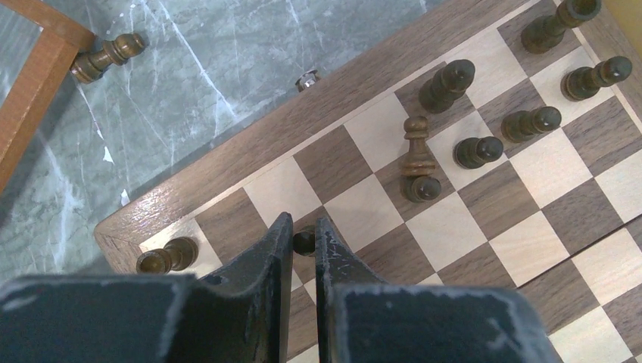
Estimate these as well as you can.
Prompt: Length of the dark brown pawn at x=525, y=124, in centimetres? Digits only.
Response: 2.7

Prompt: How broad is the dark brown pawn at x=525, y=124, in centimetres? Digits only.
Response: 1.2

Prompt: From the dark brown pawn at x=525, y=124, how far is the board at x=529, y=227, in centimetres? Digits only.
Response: 5.3

